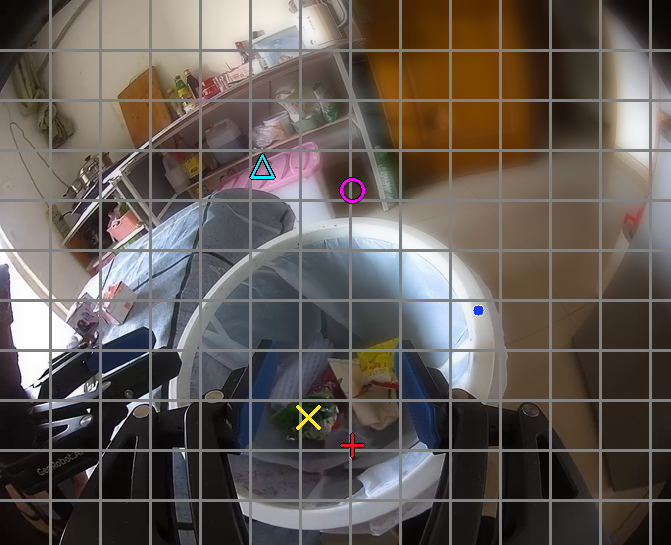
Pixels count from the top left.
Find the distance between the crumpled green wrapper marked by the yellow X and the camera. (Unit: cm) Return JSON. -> {"result_cm": 21.8}
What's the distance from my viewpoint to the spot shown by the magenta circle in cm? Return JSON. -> {"result_cm": 128.1}
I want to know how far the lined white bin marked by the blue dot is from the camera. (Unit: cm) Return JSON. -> {"result_cm": 13.3}
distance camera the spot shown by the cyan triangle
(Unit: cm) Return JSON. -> {"result_cm": 107.8}
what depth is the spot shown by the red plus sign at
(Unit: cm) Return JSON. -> {"result_cm": 21.5}
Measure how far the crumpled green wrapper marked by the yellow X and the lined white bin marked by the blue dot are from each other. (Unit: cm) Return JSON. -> {"result_cm": 17.7}
